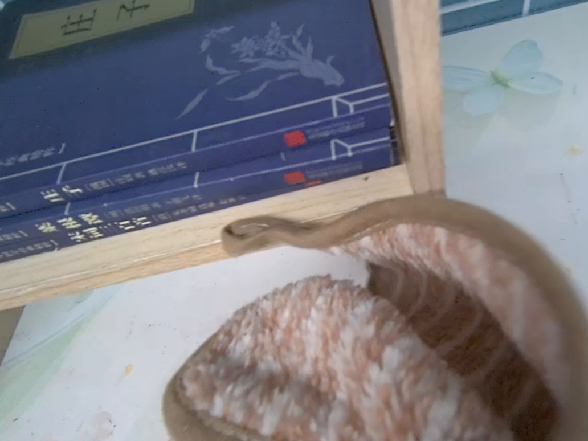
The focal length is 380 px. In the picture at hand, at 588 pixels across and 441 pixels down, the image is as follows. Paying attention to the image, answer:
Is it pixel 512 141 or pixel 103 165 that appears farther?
pixel 512 141

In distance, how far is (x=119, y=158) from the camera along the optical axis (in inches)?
5.94

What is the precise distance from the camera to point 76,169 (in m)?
0.15

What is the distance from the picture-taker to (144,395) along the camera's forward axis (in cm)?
26.8

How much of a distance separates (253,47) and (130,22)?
7.4 cm

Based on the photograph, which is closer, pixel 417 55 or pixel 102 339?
pixel 417 55

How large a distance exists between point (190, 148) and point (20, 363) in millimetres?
270

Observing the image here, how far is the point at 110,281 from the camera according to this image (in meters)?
0.17

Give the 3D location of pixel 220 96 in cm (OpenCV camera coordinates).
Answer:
(-2.5, -4.2, 15.3)

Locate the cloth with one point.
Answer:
[377,396]

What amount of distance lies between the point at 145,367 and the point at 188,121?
0.633 feet

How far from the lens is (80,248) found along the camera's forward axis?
173 mm

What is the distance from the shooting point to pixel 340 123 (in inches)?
5.10

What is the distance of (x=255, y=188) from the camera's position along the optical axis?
14.5 centimetres

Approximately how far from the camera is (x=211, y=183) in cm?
14.4

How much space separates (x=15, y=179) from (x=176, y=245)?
0.196ft

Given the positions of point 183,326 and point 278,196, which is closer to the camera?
point 278,196

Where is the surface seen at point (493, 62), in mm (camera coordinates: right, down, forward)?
(197, -145, 357)
